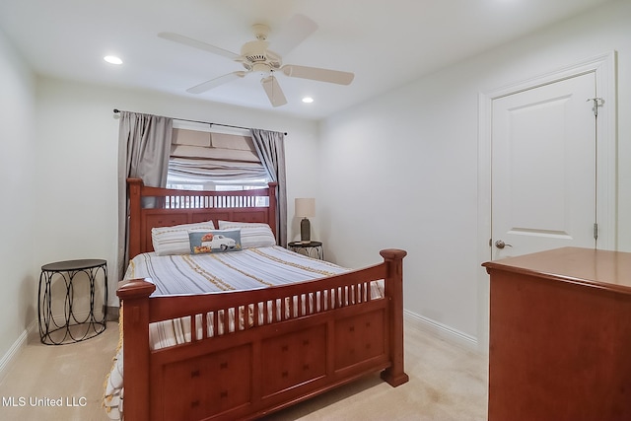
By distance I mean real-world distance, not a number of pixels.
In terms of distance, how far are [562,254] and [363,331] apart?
4.07 ft

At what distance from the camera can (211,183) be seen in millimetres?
3953

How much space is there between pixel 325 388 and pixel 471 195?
1966 mm

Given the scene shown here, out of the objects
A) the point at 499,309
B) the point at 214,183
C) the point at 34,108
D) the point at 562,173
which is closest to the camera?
the point at 499,309

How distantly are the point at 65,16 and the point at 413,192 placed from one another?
3175 millimetres

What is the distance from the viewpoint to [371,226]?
372cm

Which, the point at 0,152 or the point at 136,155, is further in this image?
the point at 136,155

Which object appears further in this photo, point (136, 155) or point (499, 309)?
point (136, 155)

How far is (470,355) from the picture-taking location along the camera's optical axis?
2.50 meters

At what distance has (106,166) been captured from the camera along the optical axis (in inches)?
129

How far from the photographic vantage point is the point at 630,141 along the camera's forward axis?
1781mm

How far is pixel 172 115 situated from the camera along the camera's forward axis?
3.61 meters

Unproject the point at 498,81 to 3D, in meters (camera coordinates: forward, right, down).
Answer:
(2.42, 1.50, -1.06)

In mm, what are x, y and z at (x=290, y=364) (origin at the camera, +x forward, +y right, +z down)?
(1745, -148, 906)

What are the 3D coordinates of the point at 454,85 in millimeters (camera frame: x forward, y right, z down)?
(2758, 1289, -1165)

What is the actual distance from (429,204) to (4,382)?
3690 mm

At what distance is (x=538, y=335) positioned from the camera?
2.85ft

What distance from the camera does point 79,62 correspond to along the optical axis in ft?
8.84

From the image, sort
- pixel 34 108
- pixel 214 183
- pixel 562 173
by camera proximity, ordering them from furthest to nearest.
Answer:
pixel 214 183 > pixel 34 108 > pixel 562 173

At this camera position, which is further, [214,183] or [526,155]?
[214,183]

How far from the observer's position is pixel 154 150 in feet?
11.3

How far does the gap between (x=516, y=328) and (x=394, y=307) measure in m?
1.21

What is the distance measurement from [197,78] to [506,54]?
282 centimetres
